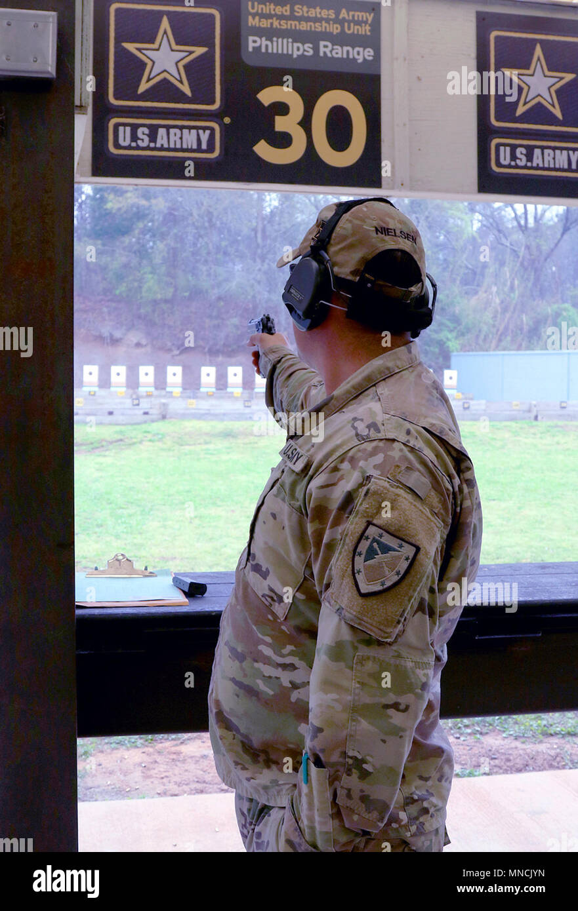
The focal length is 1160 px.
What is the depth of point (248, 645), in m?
1.738
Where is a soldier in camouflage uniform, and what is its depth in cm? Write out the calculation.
Pixel: (346, 594)
Opposite edges: (327, 849), (377, 202)
Size in pixels = sqrt((377 - 327)^2 + (849 - 202)^2) = 649 px
Real size: about 91.7 cm
Distance = focal length * real size / size in pixels = 1160 * 91.7 / 649 = 163.9 cm
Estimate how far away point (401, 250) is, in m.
1.752
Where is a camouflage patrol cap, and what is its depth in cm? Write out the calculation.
Pixel: (365, 238)
Opposite edges: (277, 261), (419, 238)
Size in pixels = sqrt((419 - 277)^2 + (261 - 238)^2) = 144 px
Real size: about 21.8 cm
Distance = focal length * real size / size in pixels = 1160 * 21.8 / 144 = 175.6 cm
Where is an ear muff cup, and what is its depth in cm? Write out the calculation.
Pixel: (308, 291)
Opposite edges: (303, 329), (313, 253)
Size in pixels = sqrt((313 - 303)^2 + (329 - 253)^2) = 77 px
Real size: about 11.6 cm
Distance = focal length * real size / size in pixels = 1160 * 11.6 / 77 = 174.8 cm
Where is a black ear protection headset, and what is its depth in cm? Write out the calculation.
Pixel: (362, 296)
Opposite edges: (289, 267), (433, 312)
Size in pixels = sqrt((433 - 289)^2 + (312 - 267)^2) = 151 px
Real size: about 22.9 cm
Distance = focal length * real size / size in pixels = 1160 * 22.9 / 151 = 175.9 cm
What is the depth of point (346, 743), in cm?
153.3
